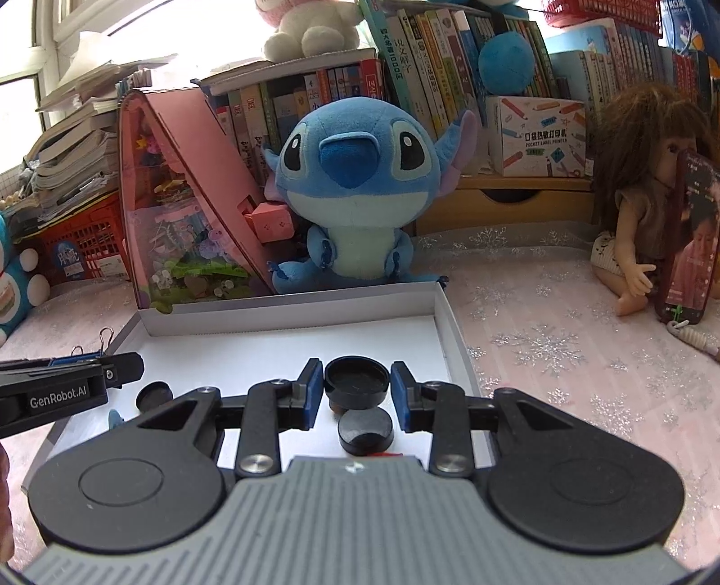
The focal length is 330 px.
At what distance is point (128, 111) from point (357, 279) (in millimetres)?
273

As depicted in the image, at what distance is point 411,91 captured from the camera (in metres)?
0.366

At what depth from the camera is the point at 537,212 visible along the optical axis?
1.161 ft

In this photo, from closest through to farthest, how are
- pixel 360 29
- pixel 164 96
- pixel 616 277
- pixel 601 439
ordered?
1. pixel 601 439
2. pixel 164 96
3. pixel 616 277
4. pixel 360 29

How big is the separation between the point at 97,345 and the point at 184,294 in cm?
13.2

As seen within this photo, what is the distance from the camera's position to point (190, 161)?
0.263m

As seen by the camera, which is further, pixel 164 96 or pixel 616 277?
pixel 616 277

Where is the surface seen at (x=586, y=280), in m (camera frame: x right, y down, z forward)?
(0.248, -0.006, 0.299)

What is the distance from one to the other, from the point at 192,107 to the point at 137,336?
0.244 metres

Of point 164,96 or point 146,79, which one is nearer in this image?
point 164,96

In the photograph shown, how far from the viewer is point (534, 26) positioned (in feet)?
0.961

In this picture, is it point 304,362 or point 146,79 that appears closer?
point 304,362

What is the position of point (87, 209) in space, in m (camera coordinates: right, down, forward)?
(-0.391, -0.113, 0.363)

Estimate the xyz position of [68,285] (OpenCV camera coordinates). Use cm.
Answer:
(-50.5, -0.2, 42.8)

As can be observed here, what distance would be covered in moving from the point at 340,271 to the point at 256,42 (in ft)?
1.515

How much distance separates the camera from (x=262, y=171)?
1.226 ft

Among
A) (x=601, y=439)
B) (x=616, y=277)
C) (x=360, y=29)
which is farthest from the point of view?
(x=360, y=29)

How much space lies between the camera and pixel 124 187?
0.267 metres

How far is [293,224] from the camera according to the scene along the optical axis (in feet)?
1.063

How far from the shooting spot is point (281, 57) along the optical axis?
345mm

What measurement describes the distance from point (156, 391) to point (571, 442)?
0.278 metres

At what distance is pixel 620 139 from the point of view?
23.0 cm

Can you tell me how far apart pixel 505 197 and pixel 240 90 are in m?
0.348
